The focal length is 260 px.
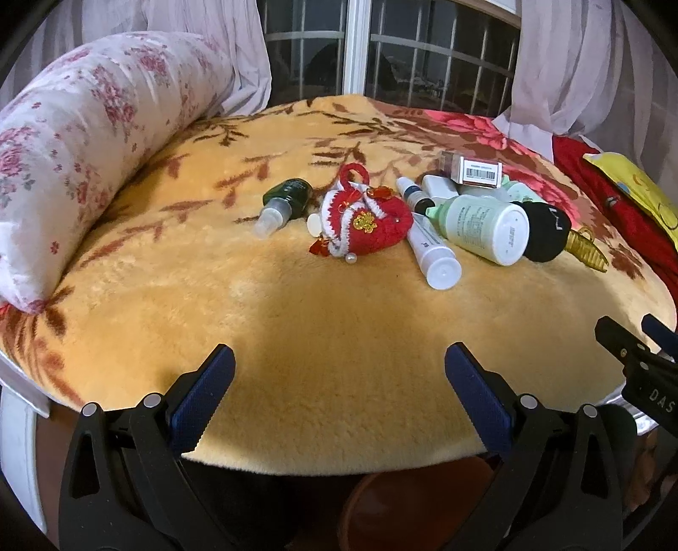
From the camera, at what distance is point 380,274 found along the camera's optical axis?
164mm

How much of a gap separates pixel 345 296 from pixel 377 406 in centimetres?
6.3

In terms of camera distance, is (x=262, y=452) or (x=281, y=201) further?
(x=281, y=201)

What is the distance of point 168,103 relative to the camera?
260 millimetres

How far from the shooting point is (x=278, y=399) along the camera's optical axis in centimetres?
11.0

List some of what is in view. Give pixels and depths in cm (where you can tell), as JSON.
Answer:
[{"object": "floral bolster", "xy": [85, 144]}, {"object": "plush yellow floral blanket", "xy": [339, 339], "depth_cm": 12.9}, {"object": "dark green spray bottle", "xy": [285, 202], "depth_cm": 20.2}, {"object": "pale green bottle", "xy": [483, 227], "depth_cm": 16.3}, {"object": "red knitted ornament", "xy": [367, 221], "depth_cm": 16.5}, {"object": "white tube", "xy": [432, 250], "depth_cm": 15.0}]

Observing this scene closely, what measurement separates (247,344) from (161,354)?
0.050 metres

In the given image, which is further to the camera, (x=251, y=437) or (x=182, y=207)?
(x=182, y=207)

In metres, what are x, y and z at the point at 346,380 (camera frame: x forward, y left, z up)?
(0.117, -0.003, -0.049)

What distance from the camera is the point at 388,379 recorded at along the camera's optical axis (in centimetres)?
11.7

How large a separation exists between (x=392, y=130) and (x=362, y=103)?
0.140m

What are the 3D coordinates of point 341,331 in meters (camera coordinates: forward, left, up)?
(0.132, 0.000, -0.028)

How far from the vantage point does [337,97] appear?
51.4cm

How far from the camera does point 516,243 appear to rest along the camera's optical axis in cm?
16.3

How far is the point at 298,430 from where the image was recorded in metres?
0.107

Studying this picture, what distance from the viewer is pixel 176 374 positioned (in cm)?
10.7

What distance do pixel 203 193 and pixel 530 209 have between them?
1.106 feet

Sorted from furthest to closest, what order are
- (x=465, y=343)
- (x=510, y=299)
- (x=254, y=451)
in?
(x=510, y=299) → (x=465, y=343) → (x=254, y=451)
